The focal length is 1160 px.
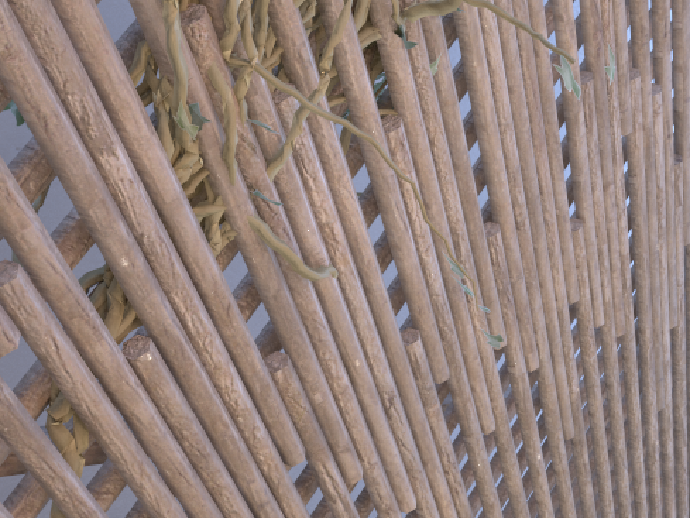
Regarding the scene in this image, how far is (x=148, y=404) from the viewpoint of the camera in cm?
128

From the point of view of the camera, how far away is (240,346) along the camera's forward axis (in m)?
1.40

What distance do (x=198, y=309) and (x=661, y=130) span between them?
126cm

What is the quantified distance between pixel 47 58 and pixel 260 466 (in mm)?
545

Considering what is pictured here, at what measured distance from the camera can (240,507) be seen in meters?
1.44

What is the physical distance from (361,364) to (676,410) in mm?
1524

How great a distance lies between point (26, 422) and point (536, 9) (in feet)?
3.30

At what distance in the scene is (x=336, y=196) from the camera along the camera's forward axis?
4.98 ft

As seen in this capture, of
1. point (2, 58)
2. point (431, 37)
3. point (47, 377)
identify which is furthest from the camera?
point (431, 37)

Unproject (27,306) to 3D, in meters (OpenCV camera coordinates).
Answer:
(-0.28, 0.05, 1.13)

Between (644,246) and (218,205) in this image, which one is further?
(644,246)

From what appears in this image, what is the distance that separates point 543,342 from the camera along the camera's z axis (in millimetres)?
2093

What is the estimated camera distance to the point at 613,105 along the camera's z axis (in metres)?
2.12

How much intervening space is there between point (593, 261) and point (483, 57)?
60 centimetres

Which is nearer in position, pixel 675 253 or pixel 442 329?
pixel 442 329

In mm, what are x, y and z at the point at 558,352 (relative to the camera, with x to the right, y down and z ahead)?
(378, 152, 2155)

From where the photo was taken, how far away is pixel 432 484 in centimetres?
187

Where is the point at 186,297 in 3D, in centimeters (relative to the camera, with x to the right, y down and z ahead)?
(-16, 4, 131)

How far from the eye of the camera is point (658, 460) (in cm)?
282

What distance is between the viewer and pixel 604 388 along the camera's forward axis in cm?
258

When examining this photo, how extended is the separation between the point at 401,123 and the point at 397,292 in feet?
0.91

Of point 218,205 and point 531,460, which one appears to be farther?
point 531,460

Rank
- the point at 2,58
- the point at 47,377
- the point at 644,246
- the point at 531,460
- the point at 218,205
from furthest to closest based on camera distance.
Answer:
the point at 644,246
the point at 531,460
the point at 218,205
the point at 47,377
the point at 2,58
